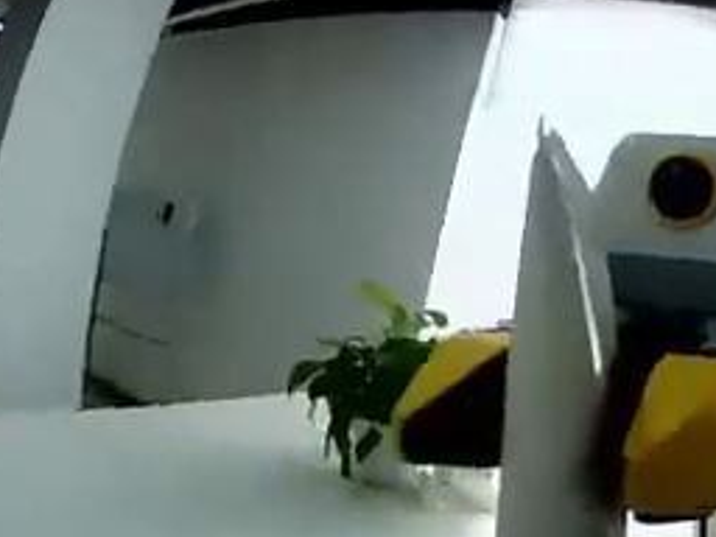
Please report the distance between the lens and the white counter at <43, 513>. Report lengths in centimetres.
~67.3 cm.
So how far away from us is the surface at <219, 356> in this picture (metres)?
~3.223 m.
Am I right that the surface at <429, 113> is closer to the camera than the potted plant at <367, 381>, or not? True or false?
False.
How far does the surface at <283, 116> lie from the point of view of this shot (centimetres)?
~325.6 cm.
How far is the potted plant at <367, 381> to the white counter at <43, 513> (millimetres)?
~607 mm.
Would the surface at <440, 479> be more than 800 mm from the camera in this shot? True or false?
True.
